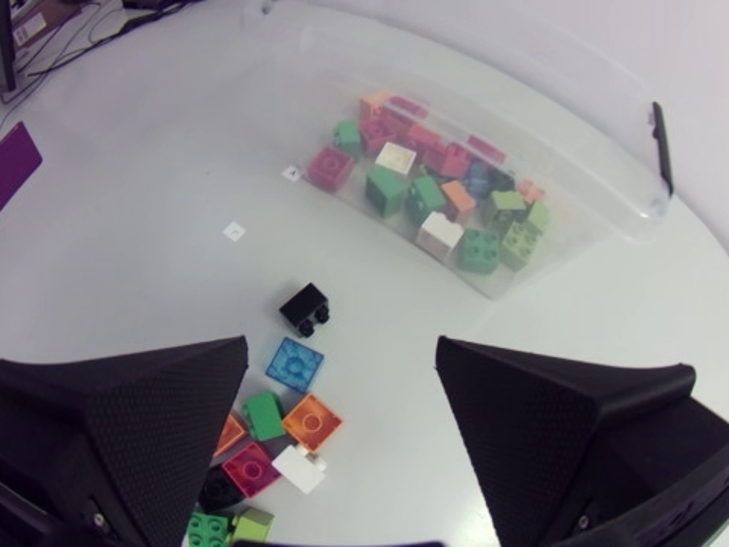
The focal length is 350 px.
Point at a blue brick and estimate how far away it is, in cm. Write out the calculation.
Location: (293, 366)
Edge pixels: (276, 355), (314, 374)
Size in pixels = sqrt((314 - 276)^2 + (374 - 355)^2) = 42 px
Actual size: about 3.0 cm
Depth = focal length * actual size / size in pixels = 350 * 3.0 / 42 = 25.0 cm
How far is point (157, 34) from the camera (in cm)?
52.3
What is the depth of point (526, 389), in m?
0.063
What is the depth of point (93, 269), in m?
0.284
